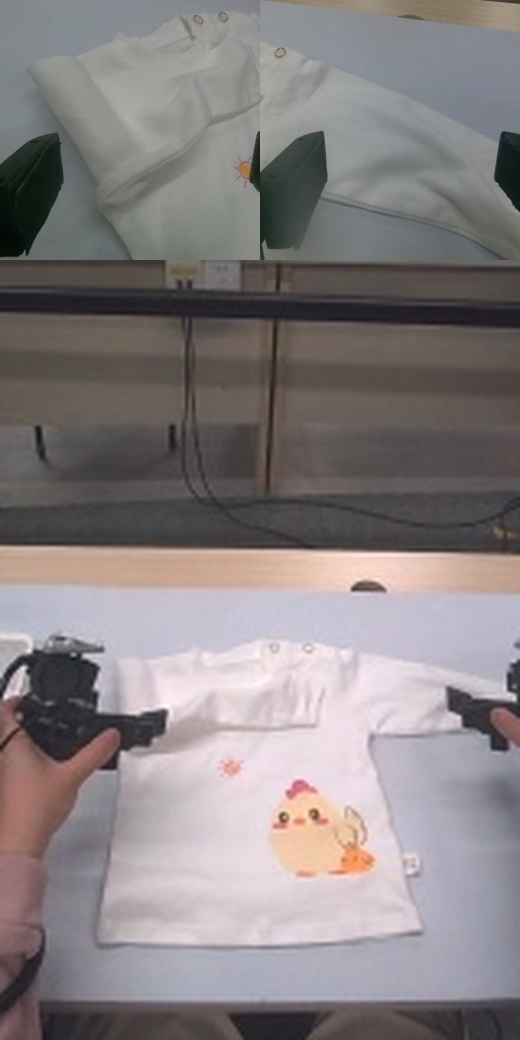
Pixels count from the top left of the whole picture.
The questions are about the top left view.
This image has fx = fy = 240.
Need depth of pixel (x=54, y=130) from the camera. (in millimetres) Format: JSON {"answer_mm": 174}
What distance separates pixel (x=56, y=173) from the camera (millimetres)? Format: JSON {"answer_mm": 91}
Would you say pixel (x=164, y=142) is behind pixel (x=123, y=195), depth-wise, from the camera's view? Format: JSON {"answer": true}
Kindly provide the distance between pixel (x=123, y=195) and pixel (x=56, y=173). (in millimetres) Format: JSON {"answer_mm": 53}
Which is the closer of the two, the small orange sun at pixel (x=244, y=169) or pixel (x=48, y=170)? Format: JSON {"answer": "pixel (x=48, y=170)"}
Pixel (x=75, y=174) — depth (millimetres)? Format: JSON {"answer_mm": 162}
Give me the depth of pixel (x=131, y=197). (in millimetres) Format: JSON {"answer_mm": 138}
